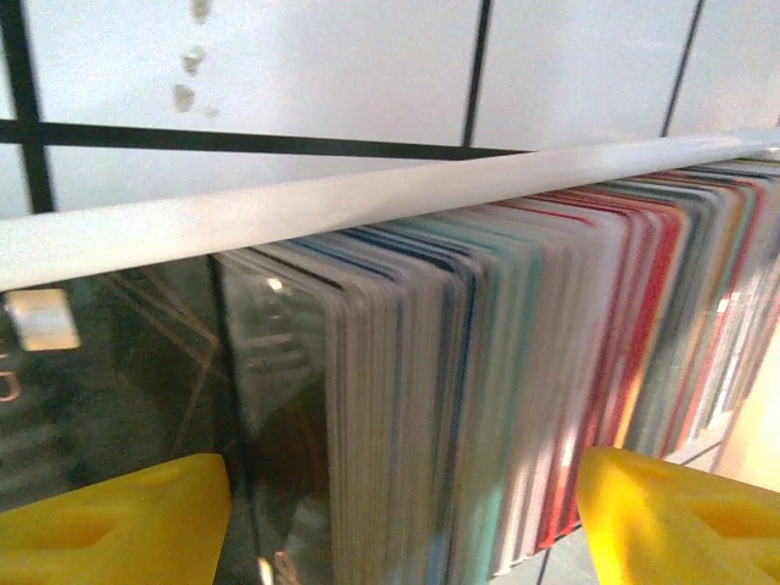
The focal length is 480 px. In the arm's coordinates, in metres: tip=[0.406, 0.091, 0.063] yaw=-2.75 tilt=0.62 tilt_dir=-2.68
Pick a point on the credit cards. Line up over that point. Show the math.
Credit cards: pixel (512, 367)
Where the gripper would land: (400, 475)
Gap right in the image: about 0.019 m
Gap up in the image: about 0.022 m
Image right, in the arm's axes = (cos(yaw), sin(yaw)) = (cos(-2.75), sin(-2.75)) = (-0.924, -0.382)
Image up, in the arm's axes = (-sin(yaw), cos(yaw)) = (0.382, -0.924)
Move = gap right * image right + gap up * image up = 0.019 * (-0.924, -0.382) + 0.022 * (0.382, -0.924) = (-0.009, -0.028) m
Target = tip + move = (0.406, 0.091) + (-0.009, -0.028) = (0.397, 0.063) m
Distance to move = sqrt((-0.009)^2 + (-0.028)^2) = 0.029 m
Already lined up (within 0.02 m)? 0.029 >= 0.02, so no
